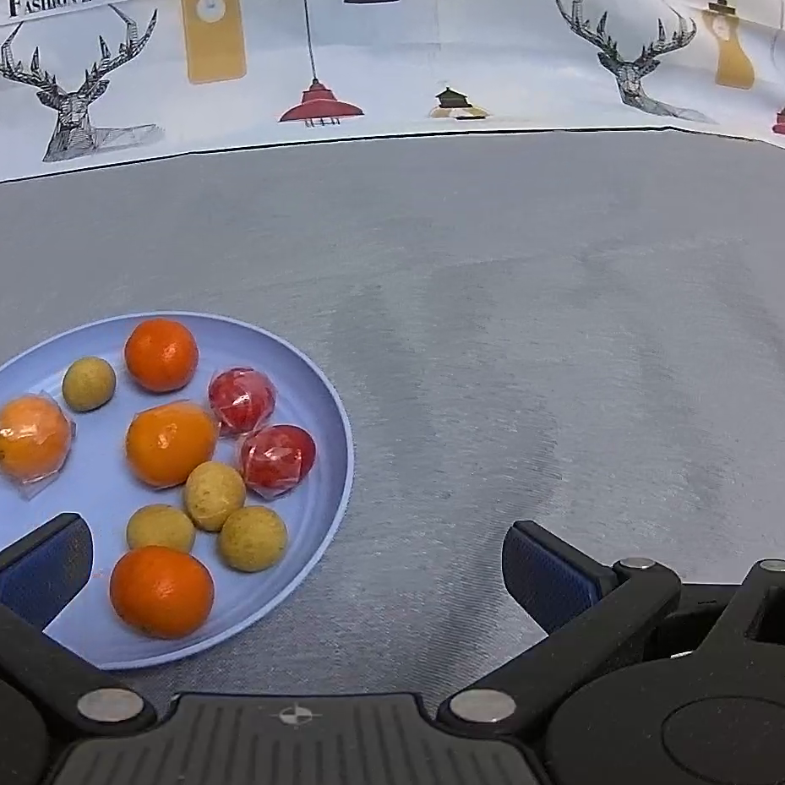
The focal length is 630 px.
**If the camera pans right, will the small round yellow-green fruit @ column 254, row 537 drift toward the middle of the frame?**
no

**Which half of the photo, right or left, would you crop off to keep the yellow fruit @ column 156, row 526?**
right

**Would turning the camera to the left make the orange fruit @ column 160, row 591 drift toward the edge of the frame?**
no

